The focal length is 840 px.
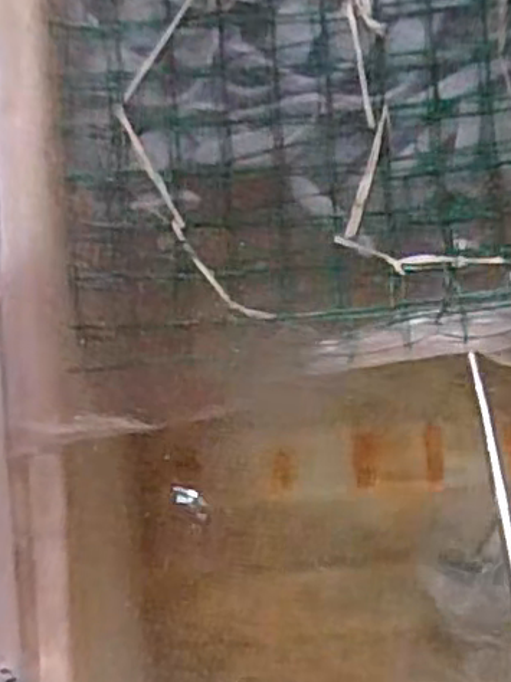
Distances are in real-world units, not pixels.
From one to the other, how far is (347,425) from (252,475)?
133 mm

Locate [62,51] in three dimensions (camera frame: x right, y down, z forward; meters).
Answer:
(-0.210, -0.314, 1.037)

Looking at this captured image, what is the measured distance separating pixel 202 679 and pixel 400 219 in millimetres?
601

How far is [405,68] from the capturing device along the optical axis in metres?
1.00

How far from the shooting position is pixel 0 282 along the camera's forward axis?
0.95 metres

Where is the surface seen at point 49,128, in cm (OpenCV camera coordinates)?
(-22.3, -22.6, 101.6)

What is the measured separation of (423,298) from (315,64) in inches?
12.07

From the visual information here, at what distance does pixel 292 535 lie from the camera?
1037 millimetres

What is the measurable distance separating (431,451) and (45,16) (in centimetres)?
65.9

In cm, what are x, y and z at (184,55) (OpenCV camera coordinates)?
(-7.5, -31.6, 104.0)

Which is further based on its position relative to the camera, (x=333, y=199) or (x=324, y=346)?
(x=333, y=199)

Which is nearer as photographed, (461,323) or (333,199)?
(461,323)

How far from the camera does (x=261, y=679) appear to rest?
3.338ft

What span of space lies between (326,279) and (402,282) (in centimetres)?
8.4

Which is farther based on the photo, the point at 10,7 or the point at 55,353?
the point at 10,7

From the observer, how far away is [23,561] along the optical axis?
89.5cm

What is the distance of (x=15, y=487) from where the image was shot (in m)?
0.90

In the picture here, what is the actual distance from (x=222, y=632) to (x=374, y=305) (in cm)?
44.9

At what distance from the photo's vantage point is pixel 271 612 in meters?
1.03

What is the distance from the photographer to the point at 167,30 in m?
1.05

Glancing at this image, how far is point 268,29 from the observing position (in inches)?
40.80
